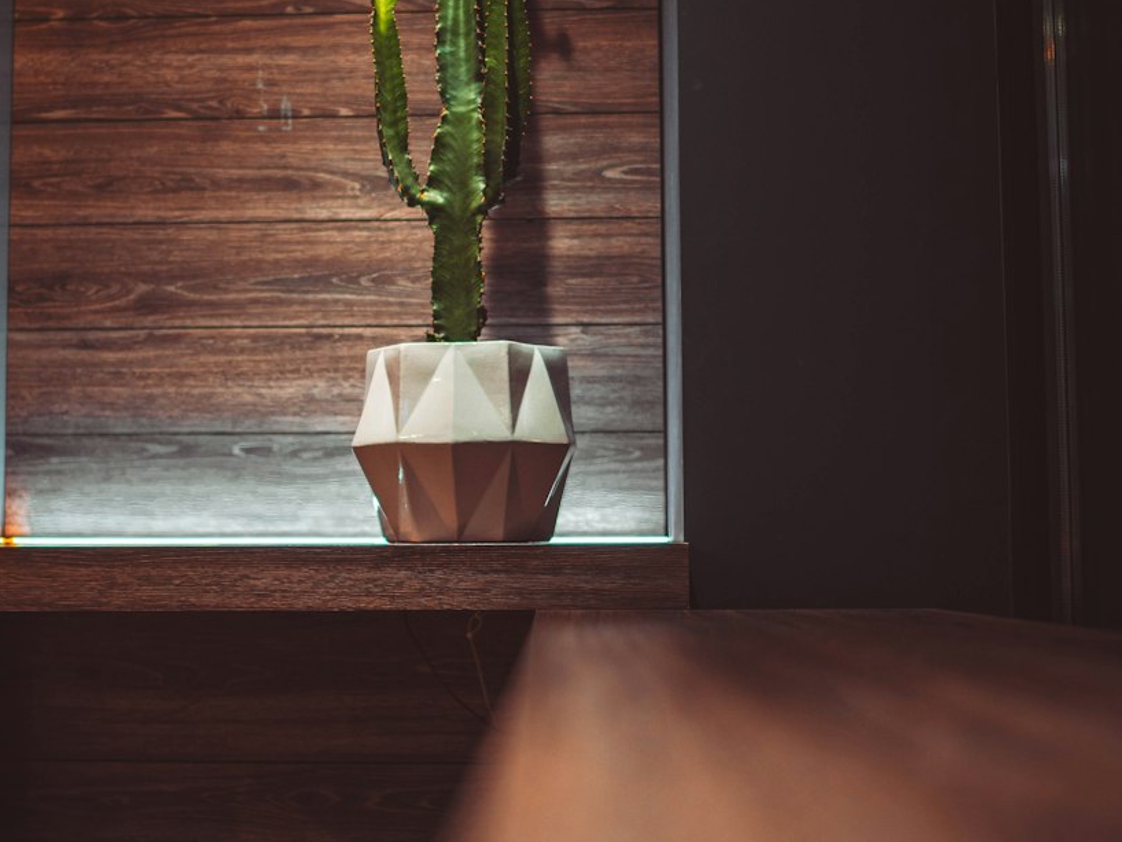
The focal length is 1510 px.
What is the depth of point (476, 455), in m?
1.486
